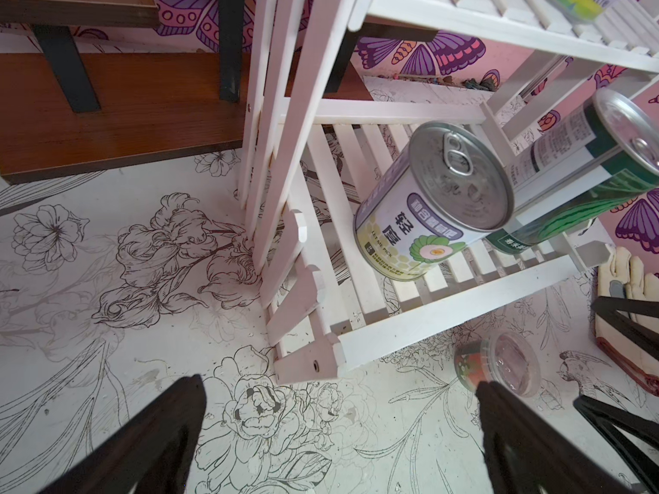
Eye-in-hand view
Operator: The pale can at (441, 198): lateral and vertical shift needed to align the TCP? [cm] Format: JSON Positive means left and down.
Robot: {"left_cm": -5.5, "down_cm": -3.1}
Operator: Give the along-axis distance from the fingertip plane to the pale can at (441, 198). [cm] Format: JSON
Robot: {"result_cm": 8.8}
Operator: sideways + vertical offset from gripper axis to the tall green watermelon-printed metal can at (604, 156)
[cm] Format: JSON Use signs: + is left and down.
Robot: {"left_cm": -17.2, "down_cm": -4.4}
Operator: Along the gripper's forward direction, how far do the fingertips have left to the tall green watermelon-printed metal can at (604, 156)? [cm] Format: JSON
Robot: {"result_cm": 12.6}
